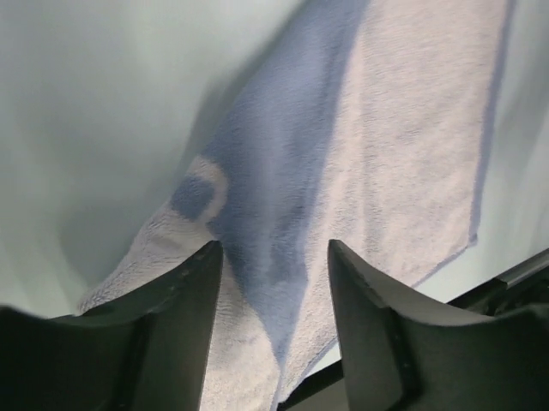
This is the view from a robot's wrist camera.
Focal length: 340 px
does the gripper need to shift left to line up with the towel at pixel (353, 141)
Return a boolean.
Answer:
false
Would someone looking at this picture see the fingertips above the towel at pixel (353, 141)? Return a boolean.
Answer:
False.
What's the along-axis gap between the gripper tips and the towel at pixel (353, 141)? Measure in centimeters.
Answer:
The along-axis distance from the fingertips to the towel at pixel (353, 141) works out to 7.3 centimeters.
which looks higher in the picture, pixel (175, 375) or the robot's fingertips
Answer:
The robot's fingertips are higher in the picture.
